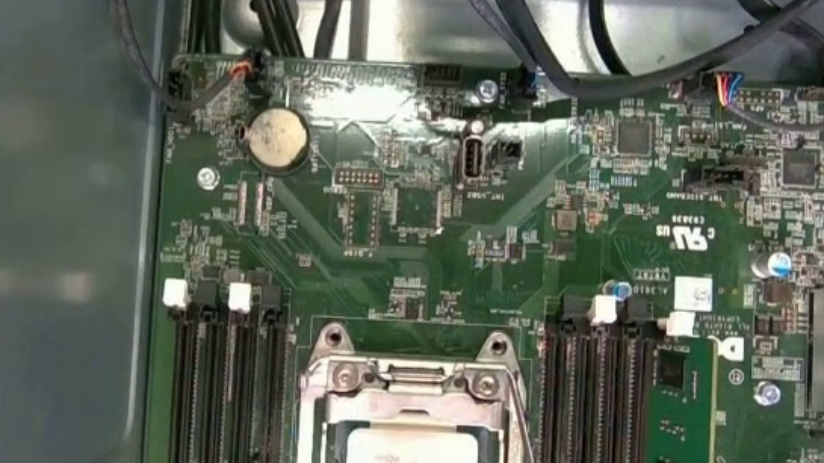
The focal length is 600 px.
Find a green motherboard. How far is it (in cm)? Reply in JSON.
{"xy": [431, 211], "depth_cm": 20.6}
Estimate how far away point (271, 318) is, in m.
0.192
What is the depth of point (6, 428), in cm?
12.9
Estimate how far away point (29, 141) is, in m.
0.134
